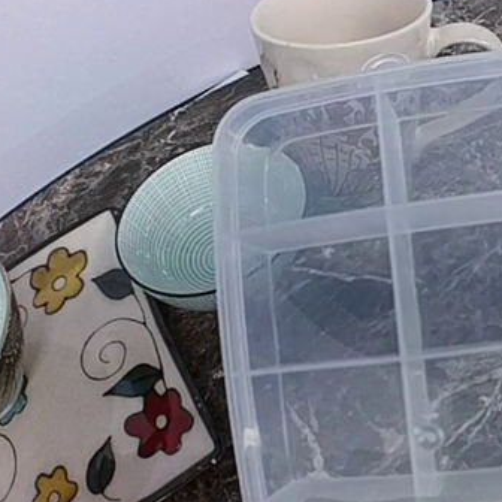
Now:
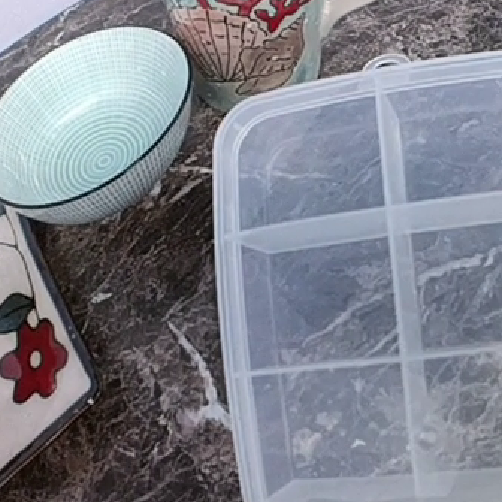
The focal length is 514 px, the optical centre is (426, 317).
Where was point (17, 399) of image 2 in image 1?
[141, 454]
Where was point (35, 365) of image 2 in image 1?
[160, 426]
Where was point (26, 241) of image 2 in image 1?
[154, 319]
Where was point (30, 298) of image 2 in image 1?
[158, 369]
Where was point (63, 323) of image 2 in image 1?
[190, 393]
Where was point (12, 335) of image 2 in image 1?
[139, 399]
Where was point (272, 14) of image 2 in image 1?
hidden
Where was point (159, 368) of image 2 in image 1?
hidden
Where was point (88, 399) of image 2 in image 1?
[212, 459]
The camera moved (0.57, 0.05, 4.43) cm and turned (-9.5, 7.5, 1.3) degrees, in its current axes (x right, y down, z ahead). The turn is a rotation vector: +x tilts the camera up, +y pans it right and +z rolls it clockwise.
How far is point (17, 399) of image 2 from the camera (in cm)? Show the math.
In image 1: (141, 454)
Lens distortion: too large to triangulate
Depth ≈ 17.7 cm
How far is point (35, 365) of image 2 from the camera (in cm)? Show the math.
In image 1: (160, 426)
Lens distortion: too large to triangulate
Depth ≈ 18.3 cm
